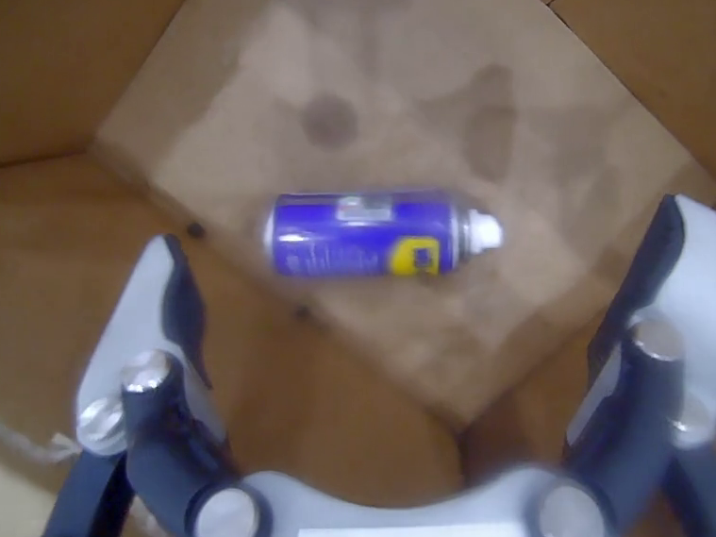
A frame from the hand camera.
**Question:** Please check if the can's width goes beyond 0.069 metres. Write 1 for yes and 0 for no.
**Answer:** 0

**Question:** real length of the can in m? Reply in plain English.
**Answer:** The object referred to as the can is roughly 0.121 metres long.

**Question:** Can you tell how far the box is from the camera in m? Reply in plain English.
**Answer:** From where the picture was taken, the box is about 0.147 metres away.

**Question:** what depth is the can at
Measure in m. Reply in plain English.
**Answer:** Along the camera's viewing axis, the can is 0.219 metres out.

